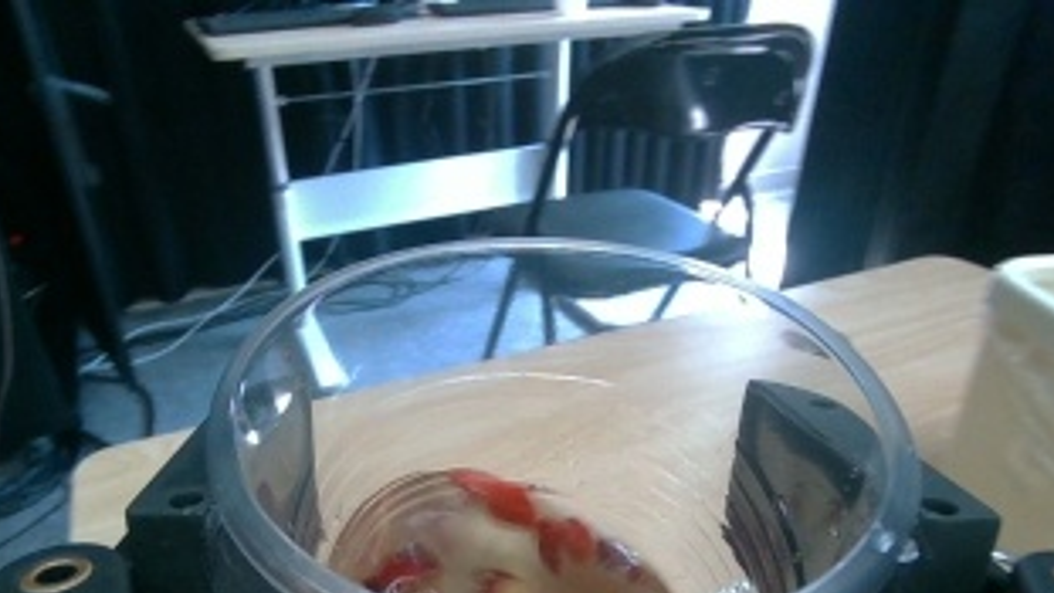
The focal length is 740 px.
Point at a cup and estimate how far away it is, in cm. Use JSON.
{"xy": [503, 503], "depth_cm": 14.4}
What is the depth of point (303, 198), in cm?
184.8
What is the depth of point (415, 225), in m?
2.27
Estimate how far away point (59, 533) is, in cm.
131.7
